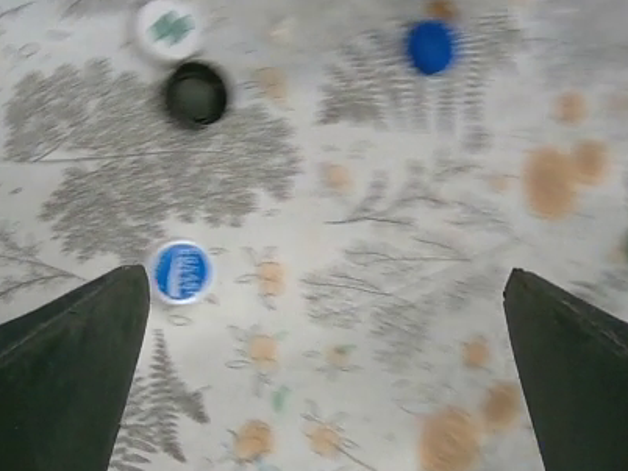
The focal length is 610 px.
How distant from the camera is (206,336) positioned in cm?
28.6

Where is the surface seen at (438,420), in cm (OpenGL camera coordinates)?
(6.9, -10.2, -34.1)

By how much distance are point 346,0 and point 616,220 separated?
23.7cm

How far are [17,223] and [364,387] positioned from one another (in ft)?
0.600

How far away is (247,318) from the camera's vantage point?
29.5 centimetres

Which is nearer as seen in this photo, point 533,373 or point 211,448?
point 533,373

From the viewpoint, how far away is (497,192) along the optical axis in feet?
1.193

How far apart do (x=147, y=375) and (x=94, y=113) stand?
11.7 centimetres

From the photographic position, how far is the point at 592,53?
405 millimetres

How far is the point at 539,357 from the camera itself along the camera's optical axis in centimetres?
12.7

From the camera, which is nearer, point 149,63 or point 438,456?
point 149,63

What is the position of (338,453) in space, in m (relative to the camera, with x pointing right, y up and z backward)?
(0.012, -0.110, -0.313)

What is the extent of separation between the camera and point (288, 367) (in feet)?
0.994

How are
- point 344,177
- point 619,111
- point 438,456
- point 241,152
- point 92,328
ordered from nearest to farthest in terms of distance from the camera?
point 92,328 < point 241,152 < point 344,177 < point 438,456 < point 619,111

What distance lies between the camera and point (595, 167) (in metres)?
0.402

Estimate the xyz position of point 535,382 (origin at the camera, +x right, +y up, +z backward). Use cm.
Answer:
(4.8, -3.2, -13.4)

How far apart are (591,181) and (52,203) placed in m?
0.327

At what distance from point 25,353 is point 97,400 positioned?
1.28 inches

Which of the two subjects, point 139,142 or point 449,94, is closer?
point 139,142

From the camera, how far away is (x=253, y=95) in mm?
299

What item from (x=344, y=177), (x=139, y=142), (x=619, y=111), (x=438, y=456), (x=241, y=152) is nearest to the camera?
(x=139, y=142)

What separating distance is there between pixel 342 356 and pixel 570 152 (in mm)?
206

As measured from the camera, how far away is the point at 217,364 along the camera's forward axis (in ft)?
0.944
